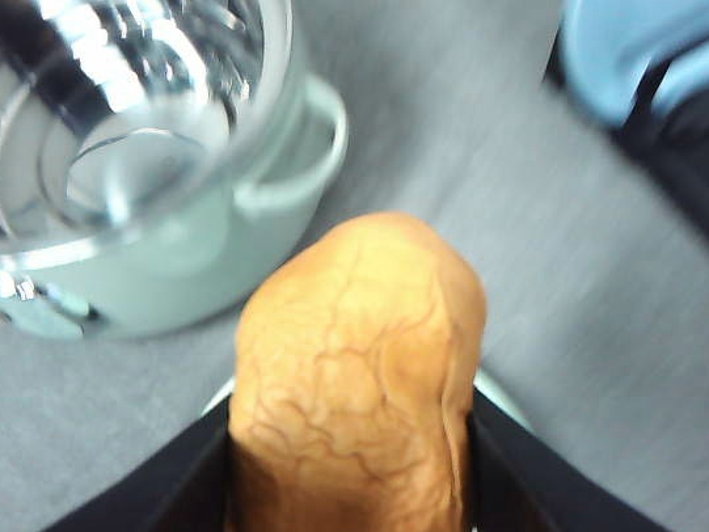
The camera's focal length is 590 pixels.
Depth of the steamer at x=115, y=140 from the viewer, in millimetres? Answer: 400 mm
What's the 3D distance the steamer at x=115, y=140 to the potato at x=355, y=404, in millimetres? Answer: 361 mm
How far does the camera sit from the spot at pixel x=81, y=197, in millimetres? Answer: 385 mm
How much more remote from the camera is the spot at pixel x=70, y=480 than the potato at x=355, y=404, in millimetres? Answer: 257 mm
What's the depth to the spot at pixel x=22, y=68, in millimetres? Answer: 390 mm
